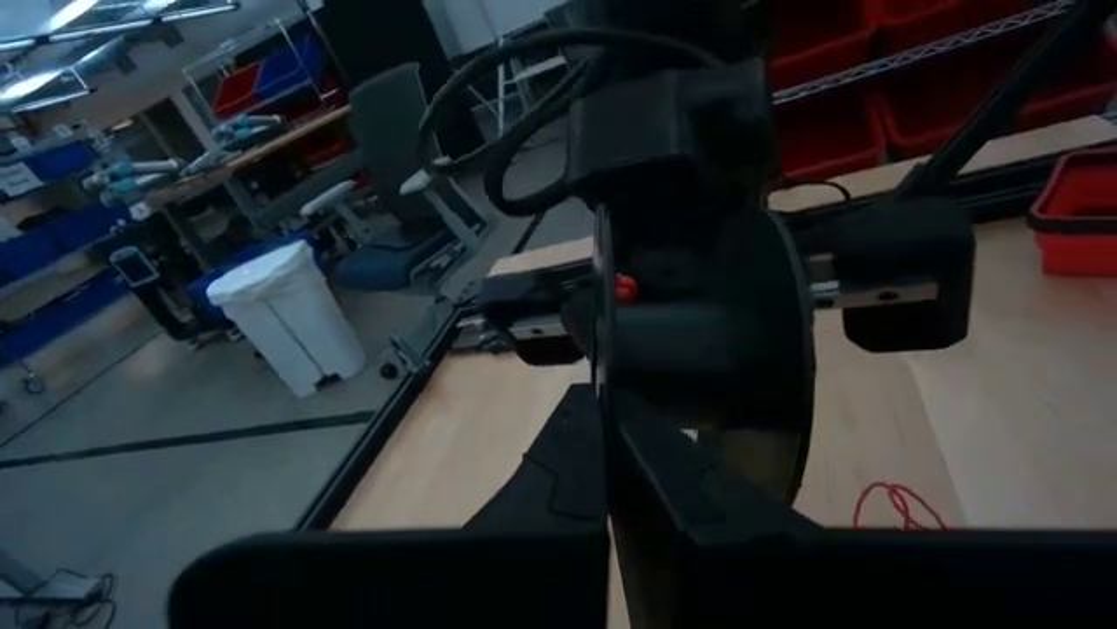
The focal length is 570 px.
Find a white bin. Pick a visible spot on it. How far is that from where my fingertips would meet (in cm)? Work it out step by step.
Where the fingertips would meet: at (614, 418), depth ≈ 11.0 cm
White bin: at (273, 296), depth ≈ 228.7 cm
Forward = object depth - fingertip depth = 228.7 - 11.0 = 217.7 cm
Right of the fingertips ≈ -118.6 cm
Down from the fingertips ≈ -11.3 cm
Distance = sqrt(forward^2 + right^2 + down^2) = sqrt(217.7^2 + (-118.6)^2 + (-11.3)^2) = 248.2 cm
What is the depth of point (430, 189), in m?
1.928
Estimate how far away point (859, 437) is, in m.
0.369
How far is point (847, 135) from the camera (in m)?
1.747
